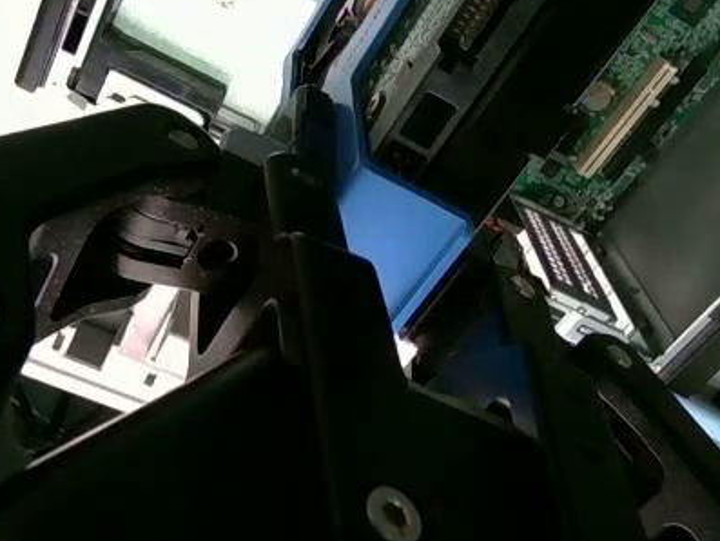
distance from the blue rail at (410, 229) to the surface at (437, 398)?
4.6 cm
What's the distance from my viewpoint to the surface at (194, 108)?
28.9 cm
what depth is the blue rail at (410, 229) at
13.1 cm
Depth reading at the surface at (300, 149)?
13.2 cm
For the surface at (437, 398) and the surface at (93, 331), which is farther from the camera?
The surface at (93, 331)
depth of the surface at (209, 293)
11.1 cm
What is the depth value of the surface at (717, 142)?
42.6 cm
